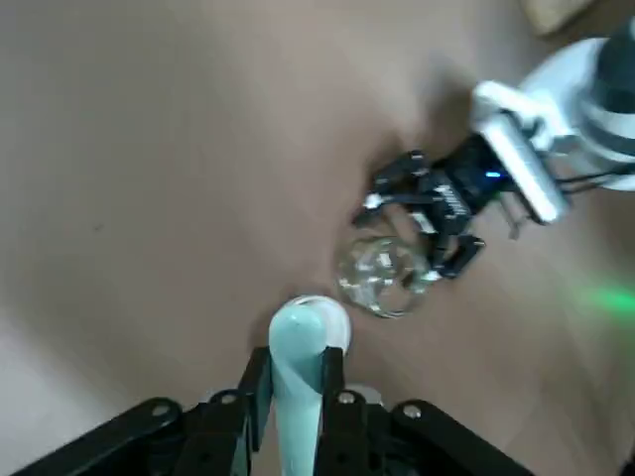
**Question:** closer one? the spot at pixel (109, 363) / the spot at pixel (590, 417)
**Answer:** The spot at pixel (109, 363).

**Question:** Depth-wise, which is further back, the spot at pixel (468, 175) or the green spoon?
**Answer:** The spot at pixel (468, 175).

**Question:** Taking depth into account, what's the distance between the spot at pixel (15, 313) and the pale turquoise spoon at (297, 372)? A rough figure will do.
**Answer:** Roughly 272 millimeters.

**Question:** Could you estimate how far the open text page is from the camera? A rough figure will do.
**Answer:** Not in the image.

